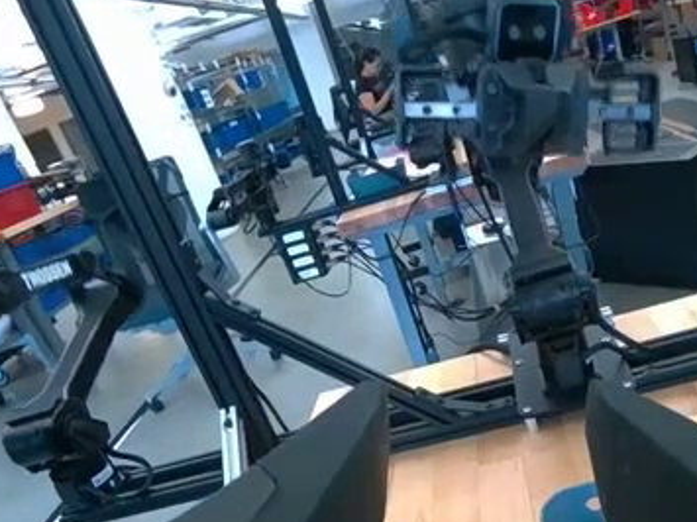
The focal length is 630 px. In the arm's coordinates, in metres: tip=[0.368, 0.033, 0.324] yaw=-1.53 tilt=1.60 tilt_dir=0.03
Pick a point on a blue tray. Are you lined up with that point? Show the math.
Blue tray: at (570, 521)
Where the gripper would land if lowered straight down: below the picture
Offset right in the picture ~ 0.002 m
Offset up in the picture ~ 0.306 m
Picture right, in the arm's axes = (cos(yaw), sin(yaw)) = (cos(-1.53), sin(-1.53)) = (0.041, -0.999)
Picture up, in the arm's axes = (-sin(yaw), cos(yaw)) = (0.999, 0.041)
Move = offset right * picture right + offset up * picture up = 0.002 * (0.041, -0.999) + 0.306 * (0.999, 0.041) = (0.306, 0.011) m
Goal = tip + move = (0.368, 0.033) + (0.306, 0.011) = (0.674, 0.044) m
Distance to move = sqrt(0.306**2 + 0.011**2) = 0.306 m
Lined up (within 0.02 m)? 0.306 >= 0.02, so no
